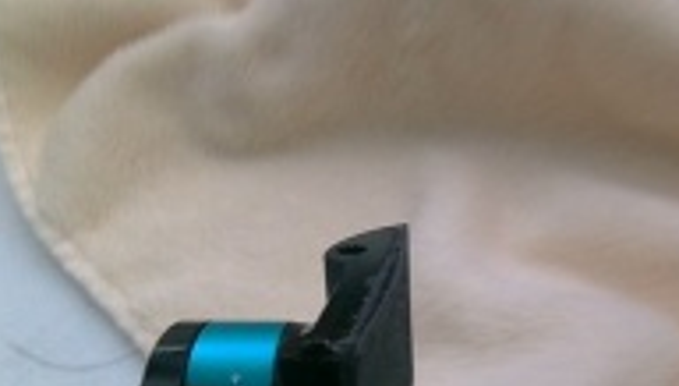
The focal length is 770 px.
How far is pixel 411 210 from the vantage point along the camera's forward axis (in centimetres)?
25.5

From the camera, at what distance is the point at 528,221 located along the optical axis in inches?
9.63

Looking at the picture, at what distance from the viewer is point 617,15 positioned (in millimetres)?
241

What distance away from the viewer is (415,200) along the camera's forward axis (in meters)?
0.26

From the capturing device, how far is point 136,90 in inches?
11.00

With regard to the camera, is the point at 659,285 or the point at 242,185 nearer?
the point at 659,285

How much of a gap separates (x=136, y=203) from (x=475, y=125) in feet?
0.39

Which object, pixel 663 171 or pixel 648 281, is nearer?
pixel 648 281

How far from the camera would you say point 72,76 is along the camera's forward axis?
0.31 m

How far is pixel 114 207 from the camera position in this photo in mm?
280

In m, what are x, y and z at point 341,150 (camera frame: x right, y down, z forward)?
(0.002, -0.015, 0.278)

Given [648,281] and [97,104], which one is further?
[97,104]

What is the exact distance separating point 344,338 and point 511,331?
15.1cm

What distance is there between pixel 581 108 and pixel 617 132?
1.5 centimetres

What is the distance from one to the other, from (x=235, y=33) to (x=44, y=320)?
113 mm

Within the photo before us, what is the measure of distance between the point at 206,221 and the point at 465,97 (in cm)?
9.6

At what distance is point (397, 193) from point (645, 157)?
86mm

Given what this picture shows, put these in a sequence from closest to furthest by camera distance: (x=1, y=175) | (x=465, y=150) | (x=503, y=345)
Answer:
1. (x=503, y=345)
2. (x=465, y=150)
3. (x=1, y=175)

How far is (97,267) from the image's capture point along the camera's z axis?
26.3cm

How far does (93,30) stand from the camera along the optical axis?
304 millimetres

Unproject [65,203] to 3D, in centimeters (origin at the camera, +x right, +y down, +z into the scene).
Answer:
(-9.0, 0.4, 28.3)

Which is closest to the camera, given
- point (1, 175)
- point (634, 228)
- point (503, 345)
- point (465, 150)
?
point (503, 345)

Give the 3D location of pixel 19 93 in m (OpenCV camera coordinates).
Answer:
(-0.111, -0.034, 0.306)
